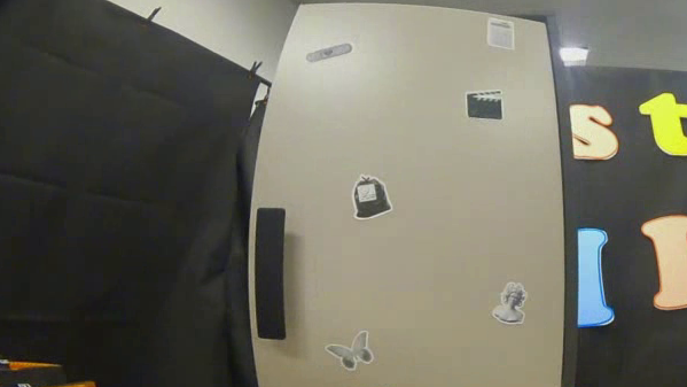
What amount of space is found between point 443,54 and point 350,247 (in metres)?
0.282

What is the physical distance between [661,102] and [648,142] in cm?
20.5

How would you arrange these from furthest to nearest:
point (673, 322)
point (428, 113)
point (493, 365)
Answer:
point (673, 322), point (428, 113), point (493, 365)

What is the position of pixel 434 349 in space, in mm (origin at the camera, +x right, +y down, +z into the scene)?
(84, 181, 334)

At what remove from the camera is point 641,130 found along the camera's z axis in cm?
82.7

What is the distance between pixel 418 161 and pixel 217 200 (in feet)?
3.245

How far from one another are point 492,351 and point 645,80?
119.7cm

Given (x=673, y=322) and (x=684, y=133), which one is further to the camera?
(x=684, y=133)

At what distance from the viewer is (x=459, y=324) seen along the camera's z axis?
337 millimetres

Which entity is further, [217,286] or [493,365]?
[217,286]

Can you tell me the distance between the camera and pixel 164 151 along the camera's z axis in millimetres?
1117

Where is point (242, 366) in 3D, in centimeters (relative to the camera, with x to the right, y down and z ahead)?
(-34.1, 54.6, 95.3)

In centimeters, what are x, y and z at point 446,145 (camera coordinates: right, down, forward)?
(11.0, -6.1, 38.4)

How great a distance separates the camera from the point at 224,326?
40.62 inches

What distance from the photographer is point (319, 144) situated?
0.400 metres

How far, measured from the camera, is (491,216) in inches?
14.17

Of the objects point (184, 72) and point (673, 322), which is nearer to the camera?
point (673, 322)

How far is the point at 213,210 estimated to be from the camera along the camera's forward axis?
47.53 inches

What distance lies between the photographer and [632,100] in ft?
2.874

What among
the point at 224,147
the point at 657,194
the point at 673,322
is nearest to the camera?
the point at 673,322

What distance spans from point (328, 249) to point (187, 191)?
3.173 feet

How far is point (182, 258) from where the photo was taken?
1.123m

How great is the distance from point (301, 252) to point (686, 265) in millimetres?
964
